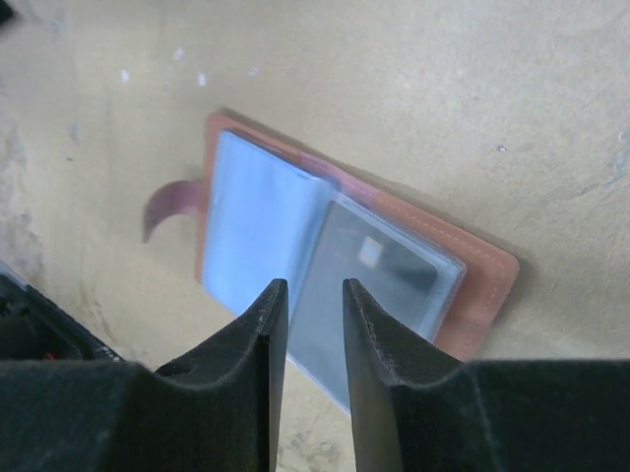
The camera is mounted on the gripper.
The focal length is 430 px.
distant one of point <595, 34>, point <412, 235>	point <412, 235>
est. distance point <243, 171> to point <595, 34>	5.7 inches
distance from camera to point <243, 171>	8.0 inches
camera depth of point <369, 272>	6.9 inches
